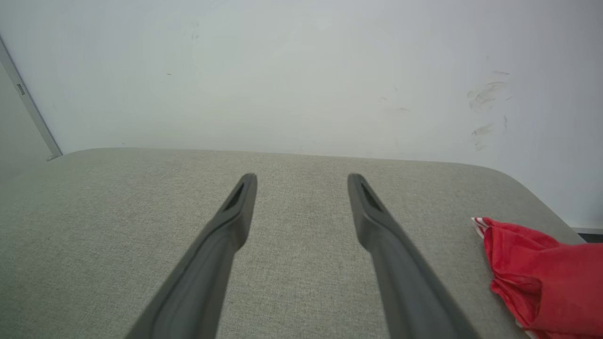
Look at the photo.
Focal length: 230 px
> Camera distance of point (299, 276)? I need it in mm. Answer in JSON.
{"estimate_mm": 252}
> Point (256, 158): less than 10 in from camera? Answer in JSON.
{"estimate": false}
